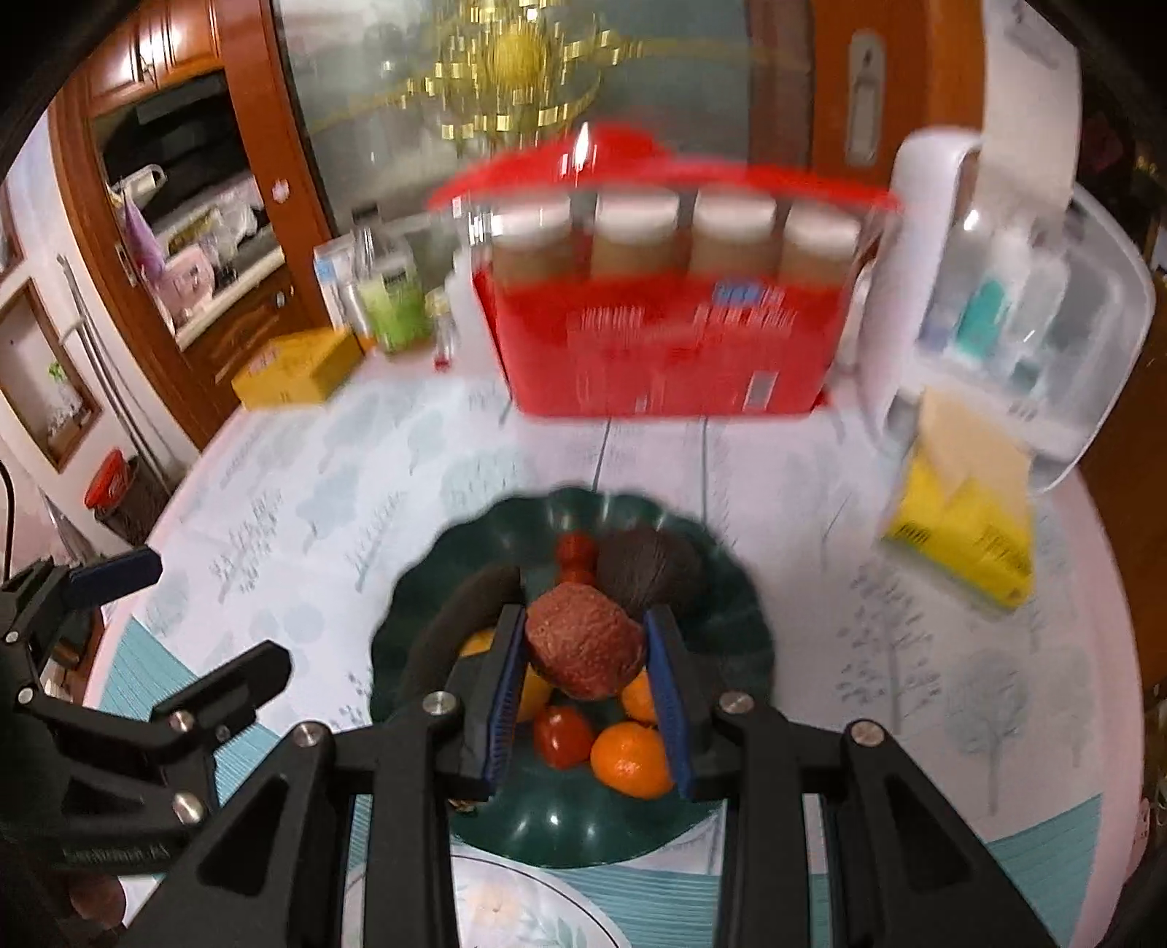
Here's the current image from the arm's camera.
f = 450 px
If the robot must push one through a tight opening, which is the safer choice, the tissue box at (301, 367) or the rough reddish-brown fruit at (585, 646)?
the rough reddish-brown fruit
Which would be easier to squeeze onto a nearly full shelf, the rough reddish-brown fruit at (585, 646) or the tissue box at (301, 367)?
the rough reddish-brown fruit
